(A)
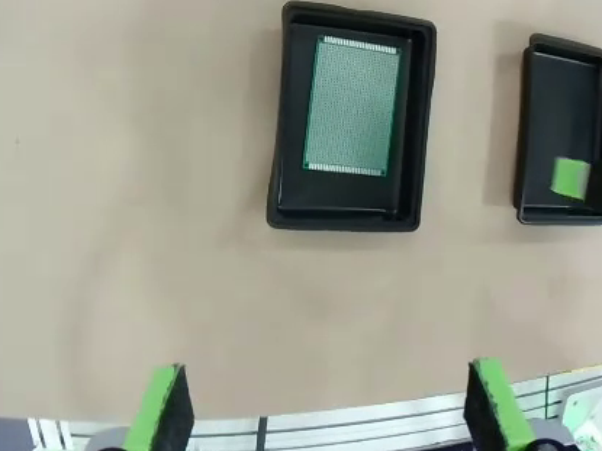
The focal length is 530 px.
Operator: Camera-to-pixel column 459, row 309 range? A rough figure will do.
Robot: Its depth is about 53 centimetres.
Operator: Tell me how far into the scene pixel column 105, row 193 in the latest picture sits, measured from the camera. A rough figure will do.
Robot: 44 centimetres, roughly.
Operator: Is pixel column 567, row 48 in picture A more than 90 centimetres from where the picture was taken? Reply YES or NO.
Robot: NO.
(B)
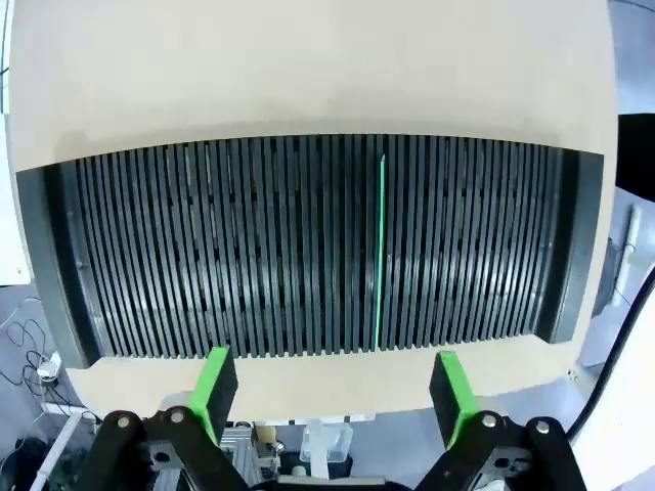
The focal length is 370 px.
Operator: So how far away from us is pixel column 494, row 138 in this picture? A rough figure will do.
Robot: 28 centimetres.
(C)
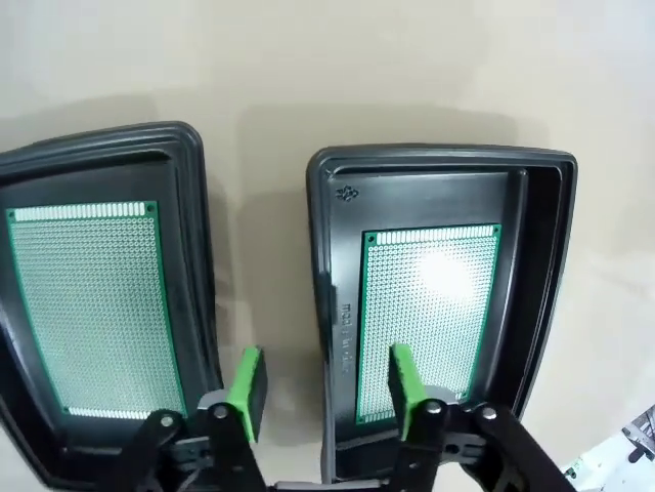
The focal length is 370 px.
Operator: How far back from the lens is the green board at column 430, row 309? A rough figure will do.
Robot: It's 19 centimetres away.
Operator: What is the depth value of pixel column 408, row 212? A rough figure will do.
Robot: Depth: 17 centimetres.
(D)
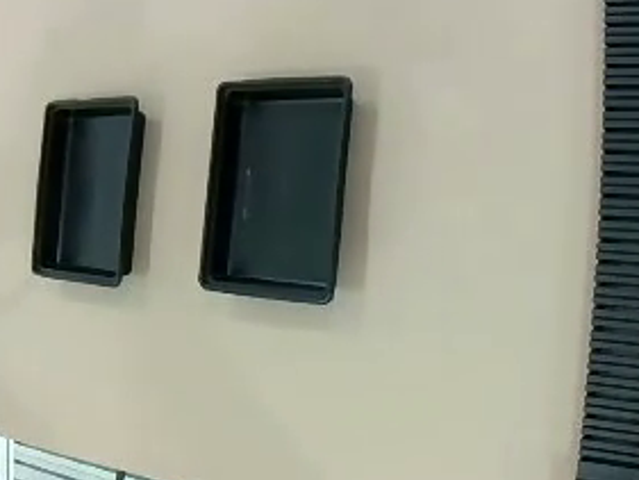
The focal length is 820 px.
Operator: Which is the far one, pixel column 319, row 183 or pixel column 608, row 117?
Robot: Pixel column 319, row 183.
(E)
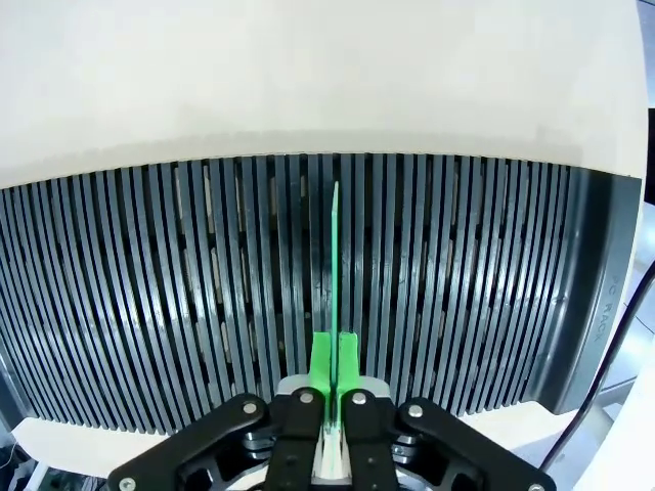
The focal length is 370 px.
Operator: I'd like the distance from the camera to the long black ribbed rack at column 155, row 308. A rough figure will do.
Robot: Close to 19 centimetres.
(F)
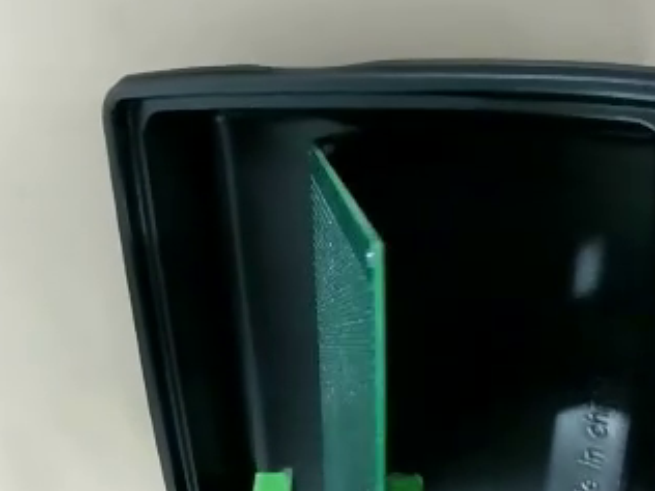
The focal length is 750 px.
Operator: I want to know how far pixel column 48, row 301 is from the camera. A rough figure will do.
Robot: Depth: 27 centimetres.
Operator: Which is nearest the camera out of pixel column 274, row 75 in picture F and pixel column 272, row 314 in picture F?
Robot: That's pixel column 274, row 75 in picture F.
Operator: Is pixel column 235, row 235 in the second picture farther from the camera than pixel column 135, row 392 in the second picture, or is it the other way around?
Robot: Looks like pixel column 135, row 392 in the second picture.
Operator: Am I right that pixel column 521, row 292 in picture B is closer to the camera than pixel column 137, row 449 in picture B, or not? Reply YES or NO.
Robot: NO.
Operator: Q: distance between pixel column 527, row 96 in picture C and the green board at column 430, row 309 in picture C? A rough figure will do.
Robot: Looks like 13 centimetres.
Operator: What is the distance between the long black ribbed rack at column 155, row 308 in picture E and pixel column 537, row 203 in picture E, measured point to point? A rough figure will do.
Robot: My estimate is 23 centimetres.
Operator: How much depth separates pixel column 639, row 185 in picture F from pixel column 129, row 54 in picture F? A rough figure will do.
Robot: Roughly 7 centimetres farther from the camera.
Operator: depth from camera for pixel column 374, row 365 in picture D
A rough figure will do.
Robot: The depth is 67 centimetres.
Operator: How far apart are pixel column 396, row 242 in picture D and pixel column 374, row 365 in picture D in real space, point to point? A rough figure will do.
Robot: I'd say 10 centimetres.
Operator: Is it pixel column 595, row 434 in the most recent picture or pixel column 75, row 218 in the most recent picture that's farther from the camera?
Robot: Pixel column 75, row 218 in the most recent picture is more distant.
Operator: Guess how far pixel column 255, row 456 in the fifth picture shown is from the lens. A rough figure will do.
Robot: That's 10 centimetres.
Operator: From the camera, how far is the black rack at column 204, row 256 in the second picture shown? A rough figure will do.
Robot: I'd estimate 27 centimetres.
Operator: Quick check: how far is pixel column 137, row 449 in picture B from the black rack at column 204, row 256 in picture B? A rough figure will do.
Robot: Approximately 19 centimetres.
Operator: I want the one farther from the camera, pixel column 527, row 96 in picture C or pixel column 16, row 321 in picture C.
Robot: It's pixel column 527, row 96 in picture C.
